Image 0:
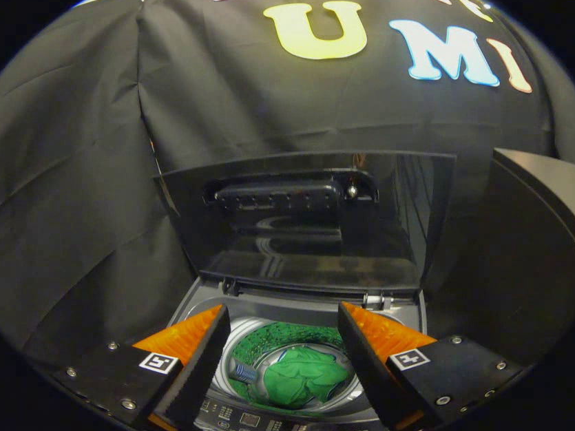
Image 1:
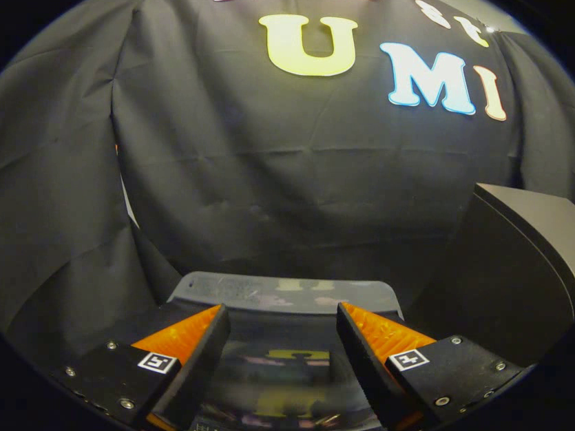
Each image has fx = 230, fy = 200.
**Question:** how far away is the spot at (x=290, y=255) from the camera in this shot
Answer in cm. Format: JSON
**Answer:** {"estimate_cm": 76}

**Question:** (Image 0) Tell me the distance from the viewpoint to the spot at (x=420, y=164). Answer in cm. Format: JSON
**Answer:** {"estimate_cm": 18}

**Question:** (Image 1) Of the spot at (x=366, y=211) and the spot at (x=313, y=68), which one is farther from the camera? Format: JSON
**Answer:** {"estimate": "spot at (x=366, y=211)"}

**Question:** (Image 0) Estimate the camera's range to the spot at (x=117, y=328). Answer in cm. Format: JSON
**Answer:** {"estimate_cm": 49}

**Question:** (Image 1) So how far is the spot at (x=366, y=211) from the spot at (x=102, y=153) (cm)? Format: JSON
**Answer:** {"estimate_cm": 85}

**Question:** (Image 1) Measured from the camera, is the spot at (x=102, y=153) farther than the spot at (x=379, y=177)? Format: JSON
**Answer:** {"estimate": false}

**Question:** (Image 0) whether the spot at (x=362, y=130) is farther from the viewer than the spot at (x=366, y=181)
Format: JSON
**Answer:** {"estimate": true}

